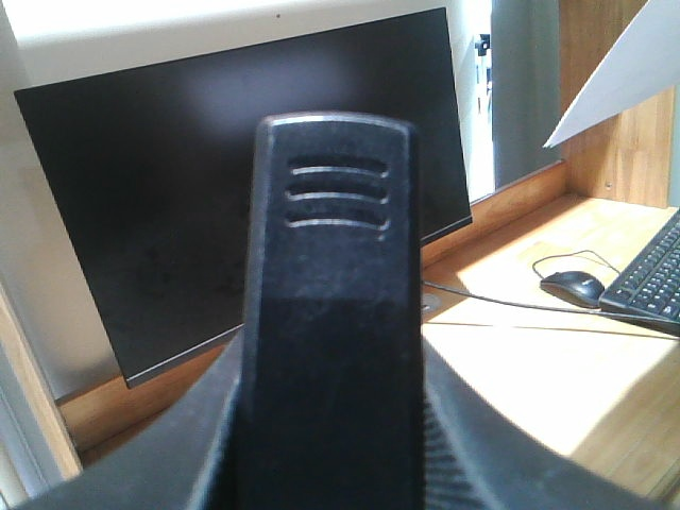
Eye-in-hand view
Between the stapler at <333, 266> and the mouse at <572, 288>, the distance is 79.8 cm.
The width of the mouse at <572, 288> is 5.2 cm.
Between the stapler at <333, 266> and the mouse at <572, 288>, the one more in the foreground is the stapler.
